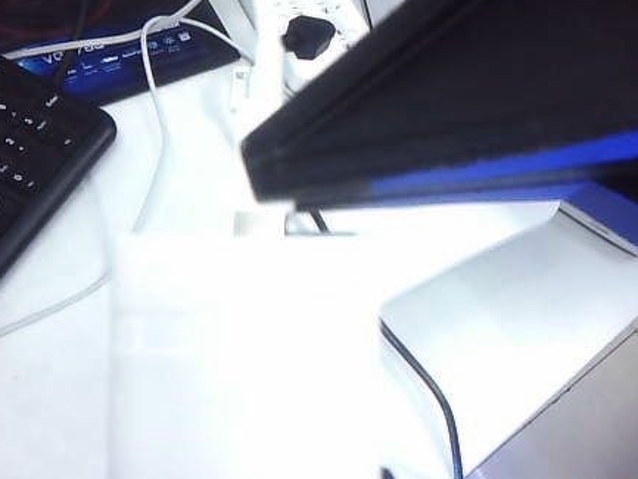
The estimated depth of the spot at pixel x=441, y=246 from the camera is 535 mm.
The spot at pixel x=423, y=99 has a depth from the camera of 92 mm.
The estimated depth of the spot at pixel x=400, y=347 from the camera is 491 mm.
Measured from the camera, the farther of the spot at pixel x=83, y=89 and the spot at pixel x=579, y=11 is the spot at pixel x=83, y=89.
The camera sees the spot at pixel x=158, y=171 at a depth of 483 mm.
